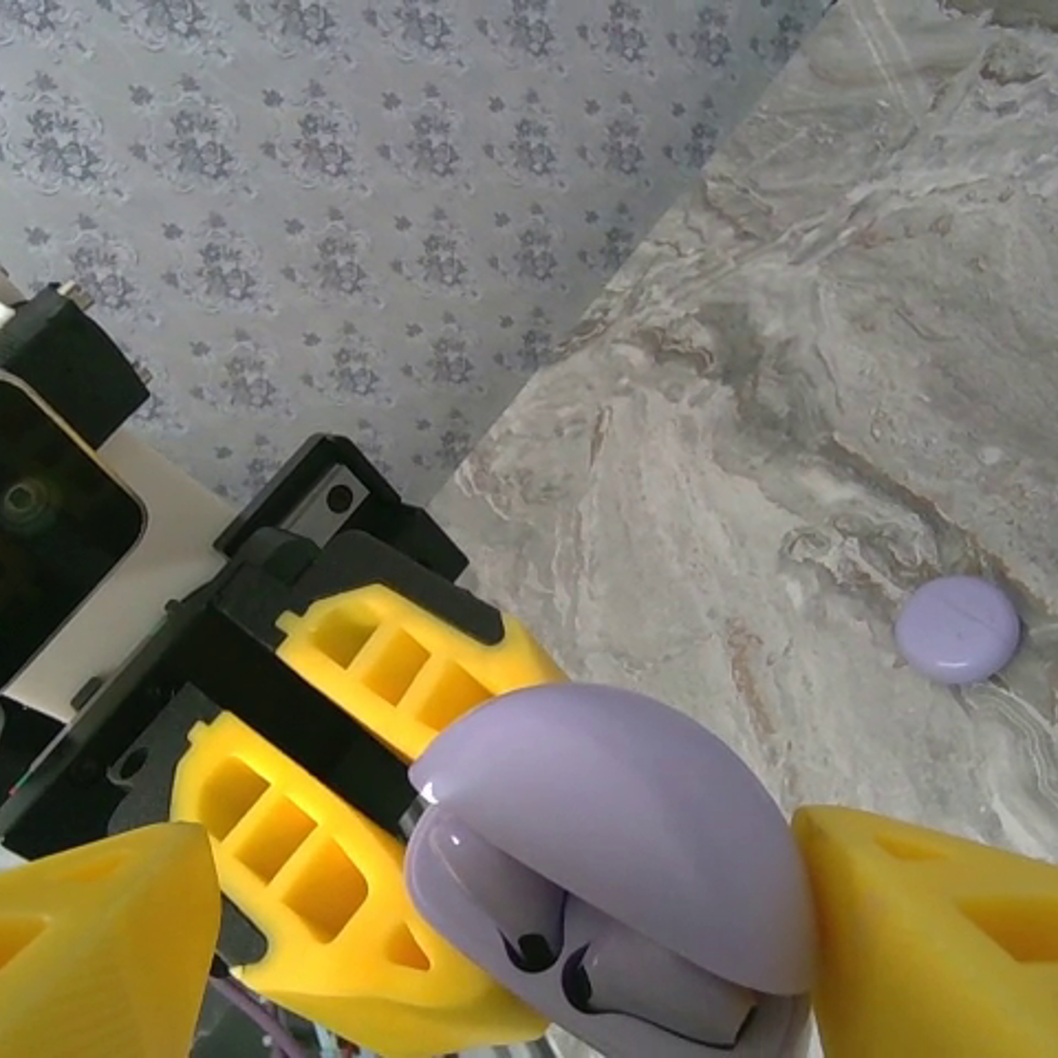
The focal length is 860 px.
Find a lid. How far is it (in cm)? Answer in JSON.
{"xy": [631, 827], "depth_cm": 8.2}
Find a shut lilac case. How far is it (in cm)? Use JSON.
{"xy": [959, 627], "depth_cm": 37.3}
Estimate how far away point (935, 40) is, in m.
0.581
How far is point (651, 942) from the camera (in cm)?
8.9
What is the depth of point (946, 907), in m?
0.068
